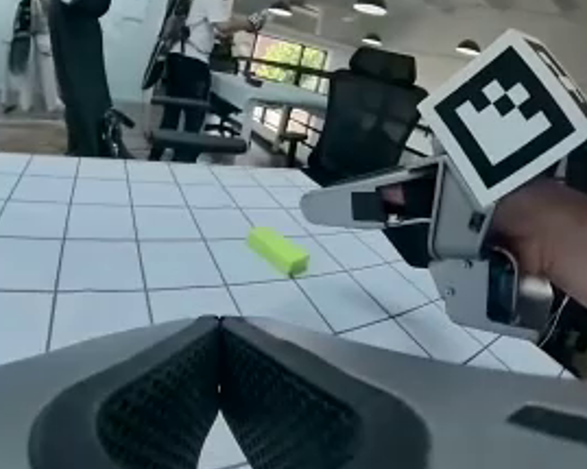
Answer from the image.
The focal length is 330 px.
Tell me how far into the scene the green block seen at (278, 251) sits, measured from the camera. In centimeters, please. A rough figure will do. Spell it out.
Answer:
thirty-three centimetres
Which object lies further away from the lens, the spot at pixel (280, 206) or the spot at pixel (29, 286)?
Answer:
the spot at pixel (280, 206)
How far away from the viewer does the spot at pixel (110, 258) sit (centimeters)? A rough figure will do. Spell it out.
Answer:
twenty-five centimetres
Is the spot at pixel (164, 212) farther from the camera than the spot at pixel (483, 20), or is it the other way around?
Answer:
the spot at pixel (483, 20)
From this vantage point, how far off is the spot at pixel (103, 195) (centimeters)? A rough figure will do. Spell it out.
Answer:
thirty-three centimetres
Give me the direct distance from the green block seen at (278, 251) to the spot at pixel (280, 206). In centimeters, please. A rough figure will do. Spell it out.
Answer:
fourteen centimetres
Between the spot at pixel (164, 212) and the spot at pixel (483, 20), what's the distance (centimeters)? A rough figure will do. Spell it out.
Answer:
four hundred eighty-six centimetres
what is distance of the spot at pixel (400, 291) to the camera
In centimeters, please. A rough figure will do. Spell it out.
Answer:
thirty-five centimetres
